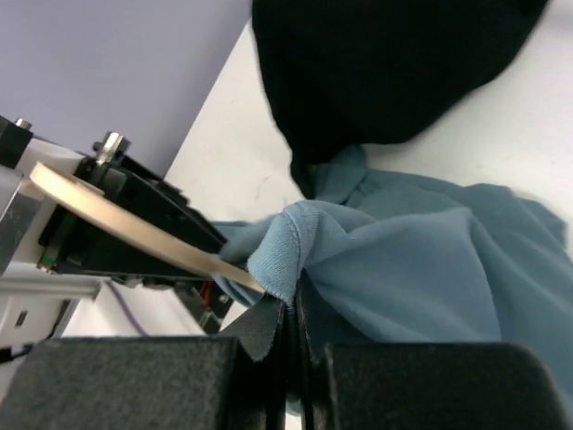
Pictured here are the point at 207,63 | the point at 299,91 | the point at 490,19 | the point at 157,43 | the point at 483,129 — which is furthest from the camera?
the point at 207,63

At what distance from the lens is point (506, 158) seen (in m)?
0.403

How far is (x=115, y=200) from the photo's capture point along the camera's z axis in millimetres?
184

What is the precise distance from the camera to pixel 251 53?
0.706 meters

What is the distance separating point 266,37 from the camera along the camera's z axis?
0.937 ft

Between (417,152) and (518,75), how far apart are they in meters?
0.138

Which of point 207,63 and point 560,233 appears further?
point 207,63

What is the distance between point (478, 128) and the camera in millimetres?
428

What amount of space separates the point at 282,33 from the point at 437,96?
0.724 feet

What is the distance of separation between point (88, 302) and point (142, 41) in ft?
1.899

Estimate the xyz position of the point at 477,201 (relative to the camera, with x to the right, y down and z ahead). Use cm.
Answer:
(20.6, -1.5, 38.6)

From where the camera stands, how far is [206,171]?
0.714 meters

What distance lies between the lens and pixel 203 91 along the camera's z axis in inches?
31.77

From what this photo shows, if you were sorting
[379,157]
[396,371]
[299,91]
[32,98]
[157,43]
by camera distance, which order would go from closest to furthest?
1. [396,371]
2. [299,91]
3. [379,157]
4. [32,98]
5. [157,43]

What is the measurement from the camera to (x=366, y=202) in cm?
44.9

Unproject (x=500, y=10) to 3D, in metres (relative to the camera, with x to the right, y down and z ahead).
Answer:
(0.230, -0.219, 0.387)

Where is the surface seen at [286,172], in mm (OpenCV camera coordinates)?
(1, -68, 590)

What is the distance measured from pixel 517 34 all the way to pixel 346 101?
21.7 centimetres

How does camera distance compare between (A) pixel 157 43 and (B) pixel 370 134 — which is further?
(A) pixel 157 43

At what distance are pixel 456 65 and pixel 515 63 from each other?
0.081 meters

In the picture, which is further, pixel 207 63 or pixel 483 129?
pixel 207 63

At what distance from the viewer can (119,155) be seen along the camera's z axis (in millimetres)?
196

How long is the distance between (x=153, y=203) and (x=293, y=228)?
0.106 m
